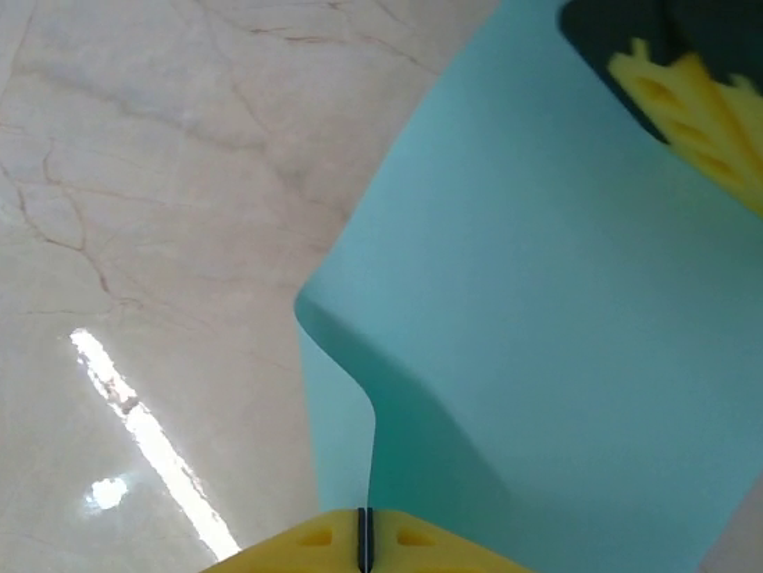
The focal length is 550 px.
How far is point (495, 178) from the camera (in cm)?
11.3
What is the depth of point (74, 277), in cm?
12.4
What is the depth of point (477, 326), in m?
0.111
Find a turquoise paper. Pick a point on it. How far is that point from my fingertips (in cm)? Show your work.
Where the fingertips would meet: pixel (367, 541), depth ≈ 9.3 cm
Turquoise paper: pixel (570, 330), depth ≈ 10.9 cm
Ahead = object depth − fingertip depth = 10.9 − 9.3 = 1.6 cm
Right of the fingertips ≈ 4.1 cm
Down from the fingertips ≈ -3.6 cm
Distance = √(ahead² + right² + down²) = √(1.6² + 4.1² + (-3.6)²) = 5.7 cm
